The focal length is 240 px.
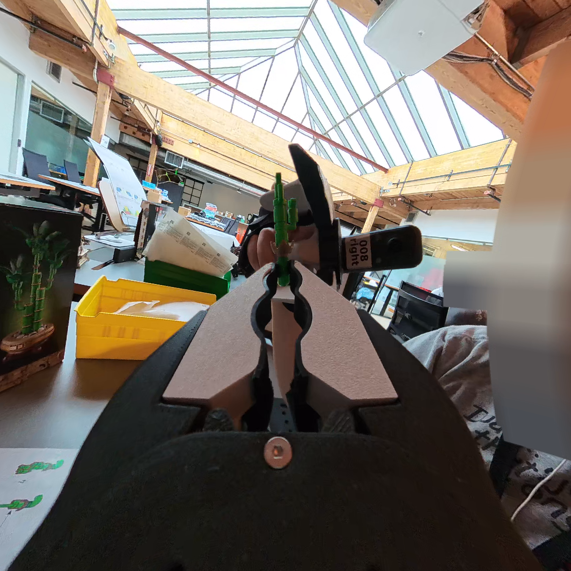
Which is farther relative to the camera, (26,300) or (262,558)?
(26,300)

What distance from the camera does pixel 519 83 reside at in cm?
229.0

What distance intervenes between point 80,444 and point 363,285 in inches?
183.95

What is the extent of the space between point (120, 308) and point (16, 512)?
0.439m

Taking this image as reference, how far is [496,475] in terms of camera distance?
256 millimetres

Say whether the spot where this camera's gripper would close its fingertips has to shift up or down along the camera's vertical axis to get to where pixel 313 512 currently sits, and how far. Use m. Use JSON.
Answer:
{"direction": "down", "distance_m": 0.054}

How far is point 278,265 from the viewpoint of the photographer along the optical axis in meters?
0.144

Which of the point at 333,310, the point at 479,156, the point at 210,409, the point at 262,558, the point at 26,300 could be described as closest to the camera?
the point at 262,558

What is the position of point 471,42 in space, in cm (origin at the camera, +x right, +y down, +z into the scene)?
(162.1, -211.3, 208.4)

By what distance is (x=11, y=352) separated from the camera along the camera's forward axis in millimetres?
335

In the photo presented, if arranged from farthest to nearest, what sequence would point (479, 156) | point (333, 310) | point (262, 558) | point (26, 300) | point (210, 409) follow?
point (479, 156) > point (26, 300) > point (333, 310) > point (210, 409) > point (262, 558)

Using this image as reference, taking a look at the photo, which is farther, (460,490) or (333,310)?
(333,310)

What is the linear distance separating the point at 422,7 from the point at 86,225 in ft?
19.069

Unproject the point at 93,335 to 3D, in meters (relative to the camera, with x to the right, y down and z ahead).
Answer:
(-0.348, 0.090, 0.433)

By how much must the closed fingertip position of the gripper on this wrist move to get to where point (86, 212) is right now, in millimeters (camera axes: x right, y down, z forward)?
(-3998, -1444, 4652)

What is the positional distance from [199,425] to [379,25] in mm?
2573

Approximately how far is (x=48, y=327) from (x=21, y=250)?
135 mm

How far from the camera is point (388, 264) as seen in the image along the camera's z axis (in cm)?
25.8

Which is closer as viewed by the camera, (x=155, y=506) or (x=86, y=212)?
(x=155, y=506)

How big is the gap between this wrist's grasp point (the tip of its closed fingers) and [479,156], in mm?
6503

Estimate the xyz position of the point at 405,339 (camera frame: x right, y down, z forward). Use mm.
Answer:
(913, 414, 1827)

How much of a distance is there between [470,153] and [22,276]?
680.4 cm

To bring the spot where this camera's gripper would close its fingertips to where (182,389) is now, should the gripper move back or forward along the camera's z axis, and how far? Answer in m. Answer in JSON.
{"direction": "back", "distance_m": 0.086}

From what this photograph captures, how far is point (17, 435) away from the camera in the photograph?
0.965 ft

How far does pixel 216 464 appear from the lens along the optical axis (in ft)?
0.158

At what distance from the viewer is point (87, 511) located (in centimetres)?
4.3

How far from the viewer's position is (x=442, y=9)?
1.426 meters
